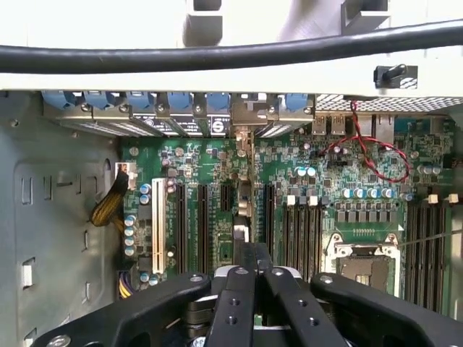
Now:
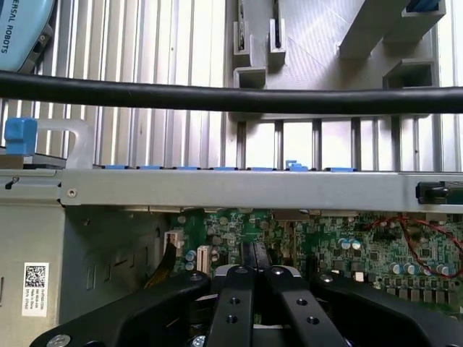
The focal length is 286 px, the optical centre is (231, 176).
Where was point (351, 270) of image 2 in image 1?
[306, 195]
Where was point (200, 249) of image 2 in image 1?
[154, 180]
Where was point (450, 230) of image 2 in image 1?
[395, 156]
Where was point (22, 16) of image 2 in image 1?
out of view
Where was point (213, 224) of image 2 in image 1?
[168, 155]
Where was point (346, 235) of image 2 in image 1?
[302, 163]
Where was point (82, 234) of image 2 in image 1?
[11, 136]
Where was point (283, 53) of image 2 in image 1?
out of view
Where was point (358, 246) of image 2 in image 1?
[313, 173]
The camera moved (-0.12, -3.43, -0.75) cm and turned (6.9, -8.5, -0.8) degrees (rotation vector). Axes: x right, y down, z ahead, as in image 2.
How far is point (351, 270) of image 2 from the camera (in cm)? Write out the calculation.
Same point in image 1: (306, 195)
Lens distortion: small
Corrected for the turn = (306, 195) rotated by (-6.9, 8.5, 0.8) degrees = (355, 233)
Disparity in y = 233 - 270 = -37 px
Pixels from centre = 233 - 176 = 57 px
Depth = (focal length · move down - pixels from centre · move ahead) / disparity = (286 · (-3.43) - 57 · (-0.75)) / (-37) = (-980.98 - (-42.75)) / (-37) = -938.23 / (-37) = 25.4 cm
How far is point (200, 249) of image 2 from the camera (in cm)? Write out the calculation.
Same point in image 1: (154, 180)
Lens distortion: small
Corrected for the turn = (154, 180) rotated by (-6.9, 8.5, 0.8) degrees = (197, 213)
Disparity in y = 213 - 249 = -36 px
Pixels from centre = 213 - 176 = 37 px
Depth = (focal length · move down - pixels from centre · move ahead) / disparity = (286 · (-3.43) - 37 · (-0.75)) / (-36) = (-980.98 - (-27.75)) / (-36) = -953.23 / (-36) = 26.5 cm
